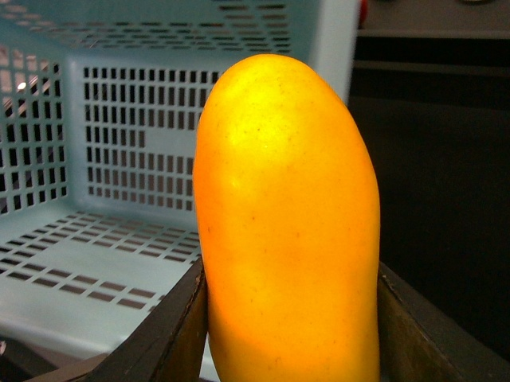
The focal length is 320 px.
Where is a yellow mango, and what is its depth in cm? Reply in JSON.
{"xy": [285, 183], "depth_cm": 6.9}
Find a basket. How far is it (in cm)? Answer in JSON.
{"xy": [107, 81], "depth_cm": 38.8}
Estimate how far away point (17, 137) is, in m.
0.351
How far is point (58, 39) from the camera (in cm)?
35.7
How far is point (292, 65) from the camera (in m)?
0.081
